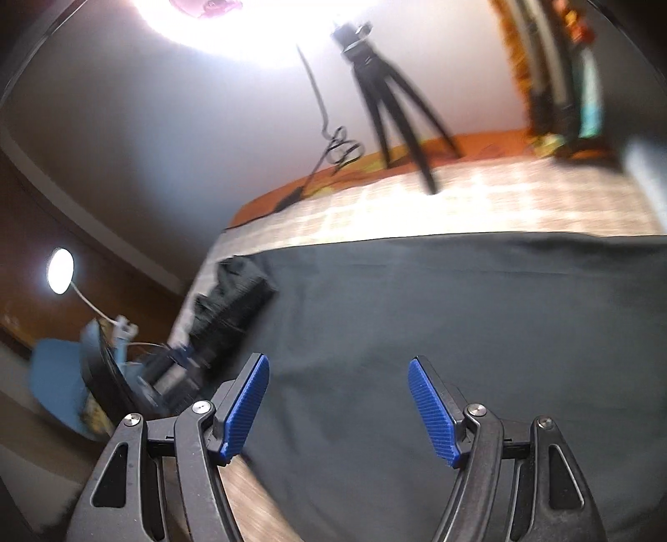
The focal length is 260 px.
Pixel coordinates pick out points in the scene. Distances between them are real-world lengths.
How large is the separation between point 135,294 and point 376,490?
64.75 inches

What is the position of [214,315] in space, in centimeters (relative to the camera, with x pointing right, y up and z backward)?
(-12.5, -3.3, -24.3)

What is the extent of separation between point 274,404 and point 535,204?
0.293 meters

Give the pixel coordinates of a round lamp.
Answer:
(61,271)

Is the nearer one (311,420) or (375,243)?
(311,420)

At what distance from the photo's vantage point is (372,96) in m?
0.225

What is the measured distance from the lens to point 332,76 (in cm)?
24.8

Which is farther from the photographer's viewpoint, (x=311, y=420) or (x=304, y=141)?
(x=304, y=141)

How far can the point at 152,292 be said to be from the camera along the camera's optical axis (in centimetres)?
131.0

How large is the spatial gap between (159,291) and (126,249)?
0.347m

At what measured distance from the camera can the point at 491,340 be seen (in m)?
0.140

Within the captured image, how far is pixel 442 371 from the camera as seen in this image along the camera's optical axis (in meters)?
0.148

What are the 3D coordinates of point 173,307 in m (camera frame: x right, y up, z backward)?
(-1.049, -0.159, -1.413)

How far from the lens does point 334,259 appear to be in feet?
0.862

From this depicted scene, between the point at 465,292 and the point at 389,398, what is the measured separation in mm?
90

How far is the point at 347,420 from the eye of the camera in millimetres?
162

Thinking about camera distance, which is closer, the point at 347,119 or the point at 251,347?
the point at 251,347

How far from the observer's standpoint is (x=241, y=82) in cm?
27.8
